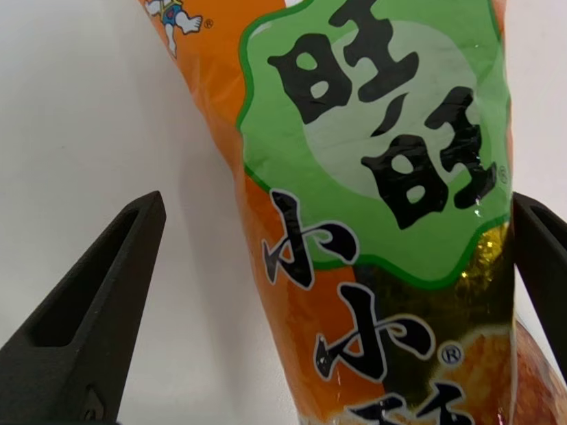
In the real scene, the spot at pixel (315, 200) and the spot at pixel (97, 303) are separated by 5.0cm, point to point.
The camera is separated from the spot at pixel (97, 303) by 8.2cm.
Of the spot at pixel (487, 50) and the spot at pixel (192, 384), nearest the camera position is the spot at pixel (487, 50).
